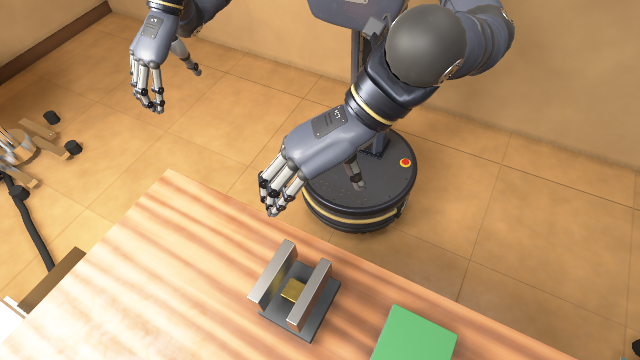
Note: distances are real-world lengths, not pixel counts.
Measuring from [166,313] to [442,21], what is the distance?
0.726 m

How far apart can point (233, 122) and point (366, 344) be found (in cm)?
174.9

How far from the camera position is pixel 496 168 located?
1.889m

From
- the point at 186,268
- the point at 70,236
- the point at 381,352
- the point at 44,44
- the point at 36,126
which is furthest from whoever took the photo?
the point at 44,44

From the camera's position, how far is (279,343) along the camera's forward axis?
69.7 centimetres

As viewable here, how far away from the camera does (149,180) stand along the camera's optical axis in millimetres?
1966

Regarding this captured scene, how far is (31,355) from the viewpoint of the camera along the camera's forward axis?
70.9 centimetres

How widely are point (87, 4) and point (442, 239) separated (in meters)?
3.134

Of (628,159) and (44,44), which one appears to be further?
(44,44)

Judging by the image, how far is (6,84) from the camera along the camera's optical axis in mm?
2532

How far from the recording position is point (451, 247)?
1646 millimetres

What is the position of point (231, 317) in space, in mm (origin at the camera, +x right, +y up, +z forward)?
(-177, -276, 731)

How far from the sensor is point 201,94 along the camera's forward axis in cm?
235.8

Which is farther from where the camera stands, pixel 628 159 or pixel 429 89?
pixel 628 159

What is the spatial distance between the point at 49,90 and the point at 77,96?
23.7 centimetres

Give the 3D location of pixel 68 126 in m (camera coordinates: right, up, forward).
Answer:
(-1.552, 0.330, 2.249)

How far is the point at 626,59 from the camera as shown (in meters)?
1.498

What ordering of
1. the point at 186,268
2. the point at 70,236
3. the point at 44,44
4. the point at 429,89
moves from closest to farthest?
the point at 429,89, the point at 186,268, the point at 70,236, the point at 44,44

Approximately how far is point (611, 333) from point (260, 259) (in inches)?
57.20

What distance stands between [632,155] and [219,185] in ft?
6.802

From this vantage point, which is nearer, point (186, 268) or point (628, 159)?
point (186, 268)

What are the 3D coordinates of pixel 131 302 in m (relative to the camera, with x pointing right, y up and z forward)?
(-0.393, -0.255, 0.760)

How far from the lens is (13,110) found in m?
2.366
